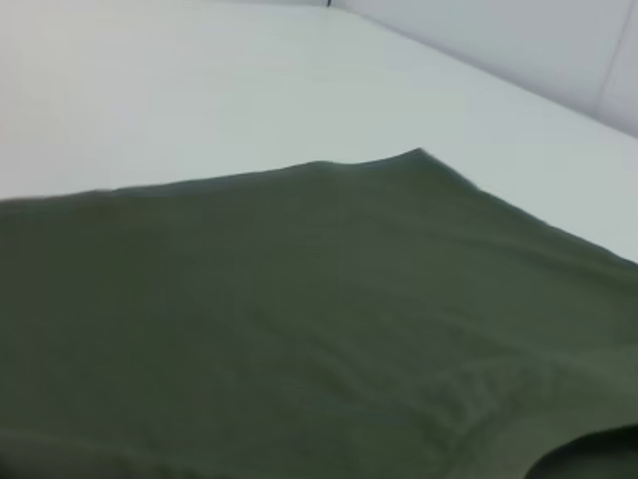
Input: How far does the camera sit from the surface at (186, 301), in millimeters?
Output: Somewhere near 452 millimeters.
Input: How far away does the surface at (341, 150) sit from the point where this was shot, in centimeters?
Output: I'd estimate 71.4 centimeters.
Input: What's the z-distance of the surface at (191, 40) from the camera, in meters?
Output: 0.905 meters from the camera.
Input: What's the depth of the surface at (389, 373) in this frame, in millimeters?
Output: I'd say 432 millimeters.
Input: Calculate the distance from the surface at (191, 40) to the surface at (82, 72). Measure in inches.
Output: Close to 7.1 inches.
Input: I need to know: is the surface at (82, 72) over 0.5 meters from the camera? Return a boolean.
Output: true
